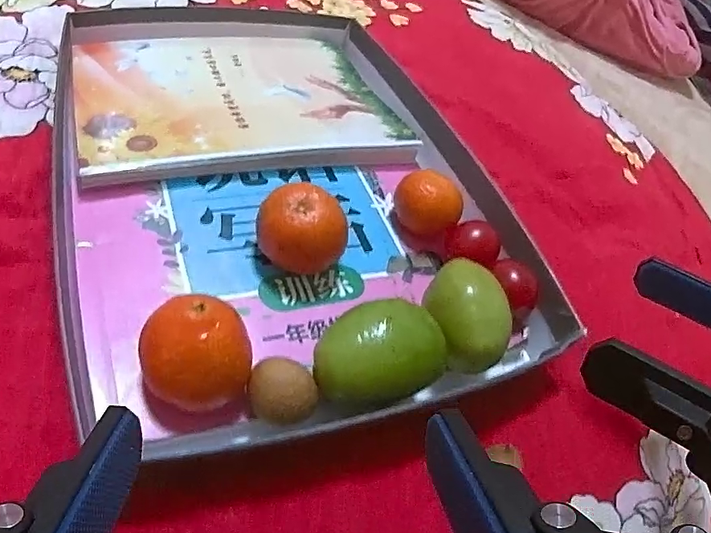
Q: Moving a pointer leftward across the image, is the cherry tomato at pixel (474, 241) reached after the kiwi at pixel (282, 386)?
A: no
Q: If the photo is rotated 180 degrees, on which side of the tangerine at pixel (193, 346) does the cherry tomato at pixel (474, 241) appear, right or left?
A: left
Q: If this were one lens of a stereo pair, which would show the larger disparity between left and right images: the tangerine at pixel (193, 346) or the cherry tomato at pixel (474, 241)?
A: the tangerine
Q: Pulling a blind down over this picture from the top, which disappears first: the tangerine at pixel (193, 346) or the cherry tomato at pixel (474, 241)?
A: the cherry tomato
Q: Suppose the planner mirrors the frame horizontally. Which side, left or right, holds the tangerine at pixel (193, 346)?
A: right
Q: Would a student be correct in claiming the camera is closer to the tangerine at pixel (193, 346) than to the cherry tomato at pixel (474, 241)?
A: yes
